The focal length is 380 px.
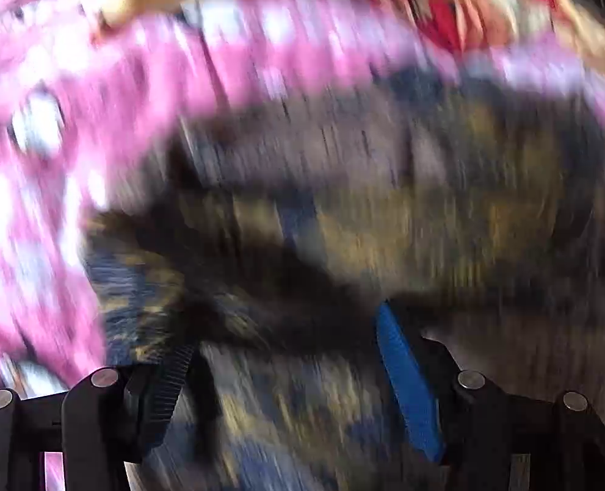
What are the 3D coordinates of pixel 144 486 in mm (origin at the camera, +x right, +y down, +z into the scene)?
(-54, 87, 105)

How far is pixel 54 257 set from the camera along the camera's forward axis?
0.138m

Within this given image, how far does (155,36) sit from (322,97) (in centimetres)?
10.4

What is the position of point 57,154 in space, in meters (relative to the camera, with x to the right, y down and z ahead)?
(-0.115, -0.041, 0.145)

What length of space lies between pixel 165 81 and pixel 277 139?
0.076m

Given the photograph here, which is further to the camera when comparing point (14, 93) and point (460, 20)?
point (460, 20)

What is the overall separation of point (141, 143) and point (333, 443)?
14.8cm

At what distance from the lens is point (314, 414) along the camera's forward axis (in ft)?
0.403

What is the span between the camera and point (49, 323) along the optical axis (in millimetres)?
134

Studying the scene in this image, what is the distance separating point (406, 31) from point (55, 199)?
235mm

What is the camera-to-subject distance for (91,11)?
0.196m

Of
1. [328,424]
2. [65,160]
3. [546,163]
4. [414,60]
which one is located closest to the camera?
[328,424]

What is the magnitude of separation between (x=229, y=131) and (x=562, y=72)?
308 millimetres

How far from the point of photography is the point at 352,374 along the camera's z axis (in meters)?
0.127

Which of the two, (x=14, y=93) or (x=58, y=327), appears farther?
(x=14, y=93)

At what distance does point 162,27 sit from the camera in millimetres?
173

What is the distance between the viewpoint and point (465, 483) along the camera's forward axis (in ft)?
0.166

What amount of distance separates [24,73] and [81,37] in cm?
4.8

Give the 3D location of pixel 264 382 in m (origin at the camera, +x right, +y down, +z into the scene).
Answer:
(-0.013, 0.048, 0.125)

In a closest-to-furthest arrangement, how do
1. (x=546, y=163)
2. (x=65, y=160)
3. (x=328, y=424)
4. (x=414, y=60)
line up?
(x=328, y=424) → (x=65, y=160) → (x=546, y=163) → (x=414, y=60)

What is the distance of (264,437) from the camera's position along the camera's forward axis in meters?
0.119

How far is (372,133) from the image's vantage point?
0.476ft

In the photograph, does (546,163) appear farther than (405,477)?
Yes
